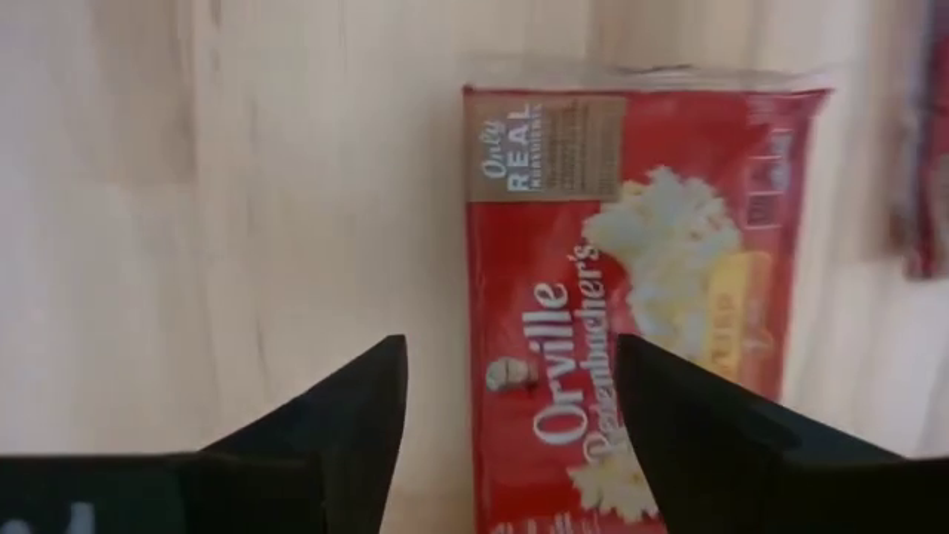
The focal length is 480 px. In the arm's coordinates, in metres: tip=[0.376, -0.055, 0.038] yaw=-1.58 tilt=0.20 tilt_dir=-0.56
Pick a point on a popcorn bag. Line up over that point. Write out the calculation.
Popcorn bag: pixel (633, 168)
Going straight down, the gripper lands at: (494, 312)
Offset right in the image: about 0.040 m
Offset up in the image: about 0.041 m
Image right, in the arm's axes = (cos(yaw), sin(yaw)) = (cos(-1.58), sin(-1.58)) = (-0.009, -1.000)
Image up, in the arm's axes = (-sin(yaw), cos(yaw)) = (1.000, -0.009)
Move = offset right * image right + offset up * image up = 0.040 * (-0.009, -1.000) + 0.041 * (1.000, -0.009) = (0.041, -0.040) m
Target = tip + move = (0.376, -0.055) + (0.041, -0.040) = (0.417, -0.095) m
Length of the move = sqrt(0.041^2 + (-0.040)^2) = 0.057 m
Lined up to begin with (within 0.02 m)? 0.057 >= 0.02, so no
